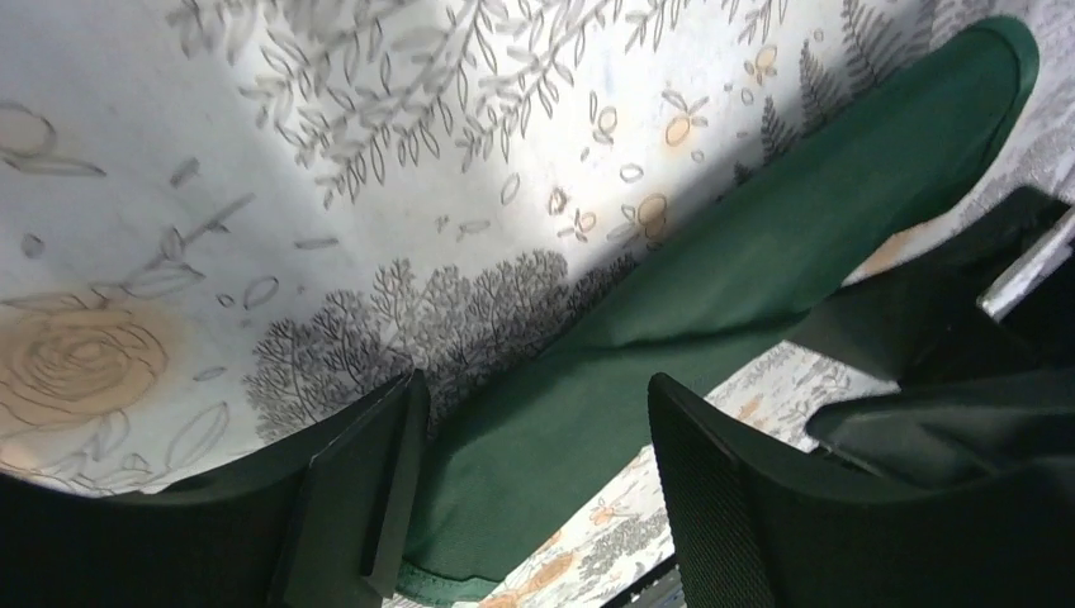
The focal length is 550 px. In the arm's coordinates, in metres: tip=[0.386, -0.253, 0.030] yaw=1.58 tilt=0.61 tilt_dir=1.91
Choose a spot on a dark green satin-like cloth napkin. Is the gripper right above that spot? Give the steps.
Dark green satin-like cloth napkin: pixel (539, 440)
Where the gripper would land: (499, 341)
Gap right in the picture: about 0.001 m
Gap up in the picture: about -0.025 m
Picture right, in the arm's axes = (cos(yaw), sin(yaw)) = (cos(1.58), sin(1.58)) = (-0.009, 1.000)
Picture up, in the arm's axes = (-sin(yaw), cos(yaw)) = (-1.000, -0.009)
Move = gap right * picture right + gap up * picture up = 0.001 * (-0.009, 1.000) + (-0.025) * (-1.000, -0.009) = (0.025, 0.001) m
New position = tip + move = (0.386, -0.253) + (0.025, 0.001) = (0.411, -0.252) m
Length of the move = sqrt(0.025^2 + 0.001^2) = 0.025 m
Lined up (within 0.02 m)? 0.025 >= 0.02, so no
